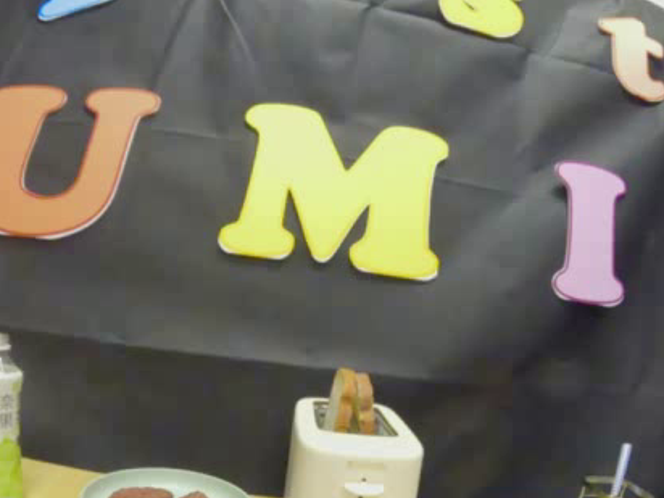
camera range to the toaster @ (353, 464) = 418mm
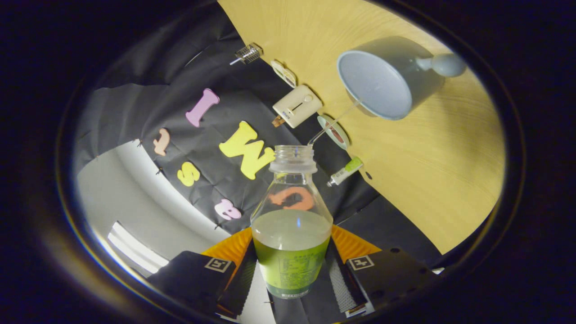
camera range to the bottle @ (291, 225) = 89mm
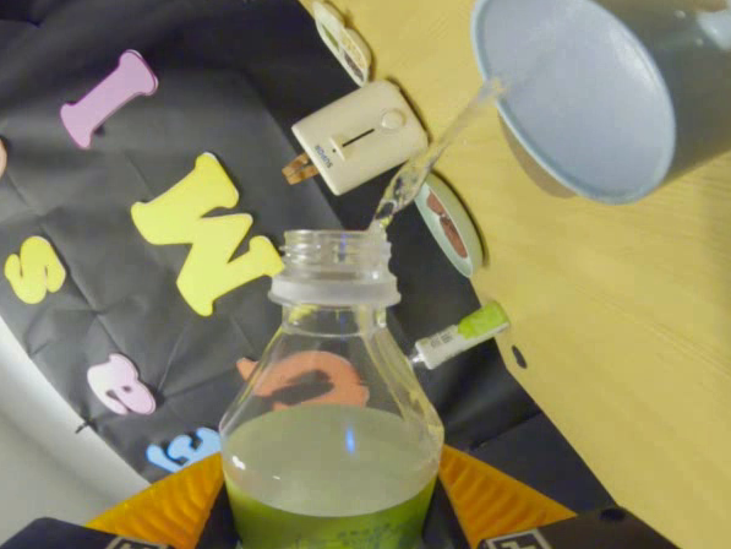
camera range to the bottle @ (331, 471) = 85mm
